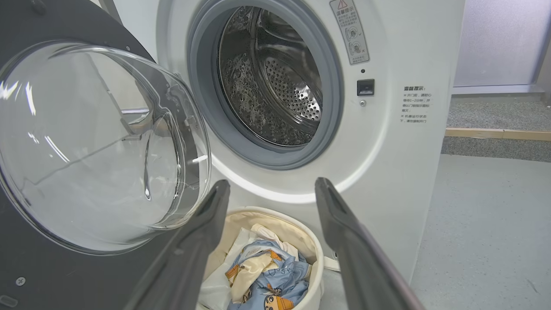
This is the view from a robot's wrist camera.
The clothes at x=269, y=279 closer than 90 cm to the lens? yes
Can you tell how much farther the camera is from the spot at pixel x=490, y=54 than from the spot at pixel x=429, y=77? around 62.5 cm
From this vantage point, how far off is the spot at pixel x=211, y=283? around 47.6 cm
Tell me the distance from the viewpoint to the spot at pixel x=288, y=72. around 69.1 cm
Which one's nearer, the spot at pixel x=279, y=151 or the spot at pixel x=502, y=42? the spot at pixel x=279, y=151
